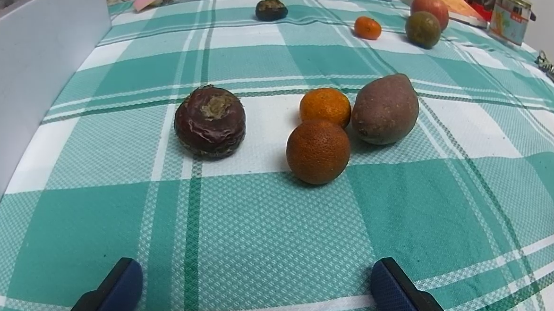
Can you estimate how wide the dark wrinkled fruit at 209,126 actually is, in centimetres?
It measures about 4.1 centimetres.
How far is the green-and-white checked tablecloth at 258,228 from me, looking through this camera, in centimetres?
12.8 centimetres.
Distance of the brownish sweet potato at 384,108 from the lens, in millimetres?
The camera is 140 millimetres from the brownish sweet potato at 384,108.
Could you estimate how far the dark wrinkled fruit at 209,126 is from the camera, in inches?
The depth is 5.9 inches.
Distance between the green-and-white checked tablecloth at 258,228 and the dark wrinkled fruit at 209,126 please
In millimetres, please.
Roughly 59 millimetres in a straight line.
